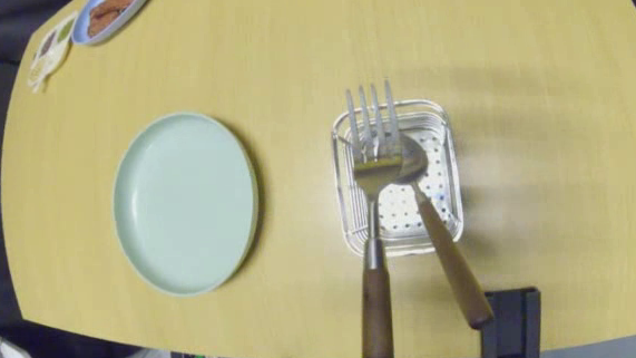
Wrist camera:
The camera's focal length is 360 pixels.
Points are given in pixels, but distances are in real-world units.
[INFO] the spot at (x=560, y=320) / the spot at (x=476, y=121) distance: 221 mm
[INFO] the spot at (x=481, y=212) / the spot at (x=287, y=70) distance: 246 mm
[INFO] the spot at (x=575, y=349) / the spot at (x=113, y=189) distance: 1317 mm
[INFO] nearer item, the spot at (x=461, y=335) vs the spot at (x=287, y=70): The spot at (x=461, y=335)
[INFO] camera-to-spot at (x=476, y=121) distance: 288 mm
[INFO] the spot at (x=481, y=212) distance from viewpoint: 277 mm
